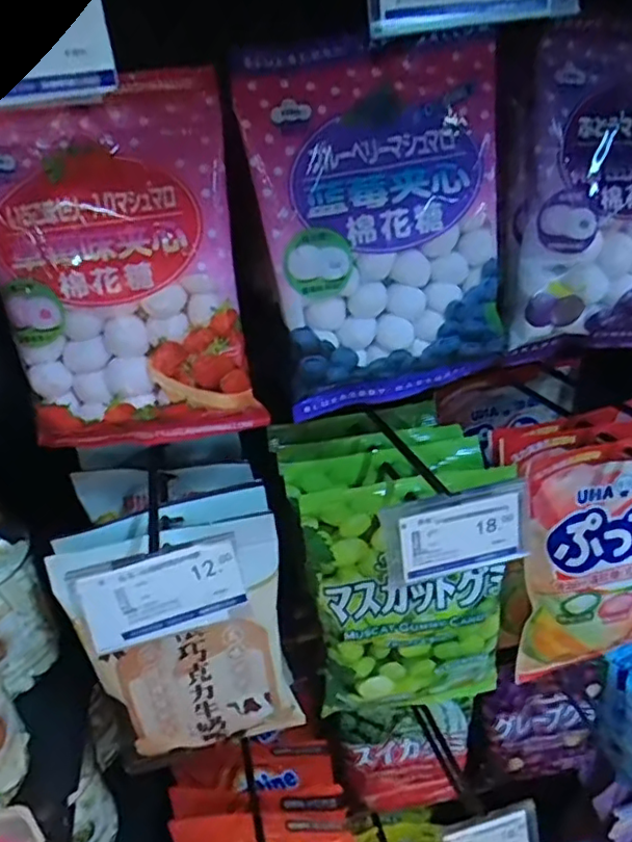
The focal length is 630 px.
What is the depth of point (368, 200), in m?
0.333
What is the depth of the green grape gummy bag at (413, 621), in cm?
43.9
